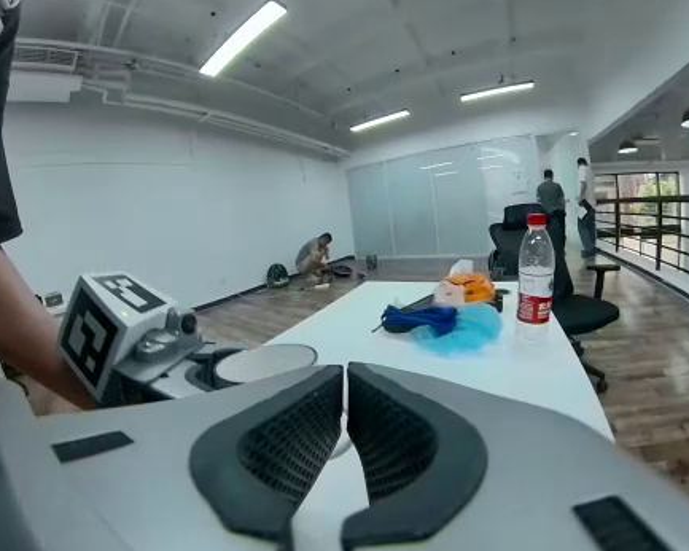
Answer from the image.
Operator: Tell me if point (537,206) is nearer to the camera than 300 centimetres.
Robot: yep
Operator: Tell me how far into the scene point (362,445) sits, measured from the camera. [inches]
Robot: 3.8 inches
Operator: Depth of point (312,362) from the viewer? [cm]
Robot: 17.2 centimetres
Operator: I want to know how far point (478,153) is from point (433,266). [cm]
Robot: 244.1 centimetres
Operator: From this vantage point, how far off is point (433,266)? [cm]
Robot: 433.4 centimetres
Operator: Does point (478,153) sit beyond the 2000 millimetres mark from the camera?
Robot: yep
